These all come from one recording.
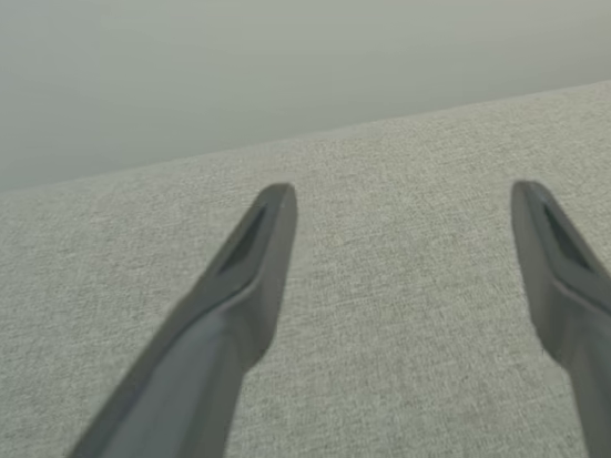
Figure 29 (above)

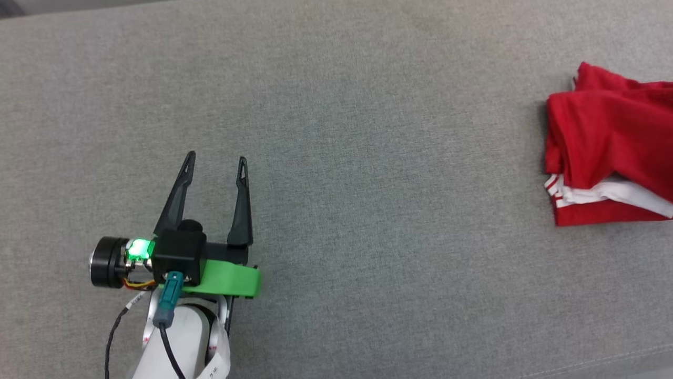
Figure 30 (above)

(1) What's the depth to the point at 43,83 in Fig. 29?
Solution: 50.6 cm
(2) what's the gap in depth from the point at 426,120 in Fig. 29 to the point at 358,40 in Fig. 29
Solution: 16.8 cm
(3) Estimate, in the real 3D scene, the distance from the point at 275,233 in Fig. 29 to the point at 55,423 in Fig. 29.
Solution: 13.2 cm
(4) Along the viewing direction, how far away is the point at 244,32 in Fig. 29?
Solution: 47.9 cm
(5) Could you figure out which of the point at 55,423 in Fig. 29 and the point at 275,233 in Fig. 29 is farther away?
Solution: the point at 55,423 in Fig. 29
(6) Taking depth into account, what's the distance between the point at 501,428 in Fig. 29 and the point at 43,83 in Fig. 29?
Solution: 49.2 cm
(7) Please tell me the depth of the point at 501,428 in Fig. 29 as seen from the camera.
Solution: 15.5 cm
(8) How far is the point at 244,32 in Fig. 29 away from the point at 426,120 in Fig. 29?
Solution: 23.4 cm
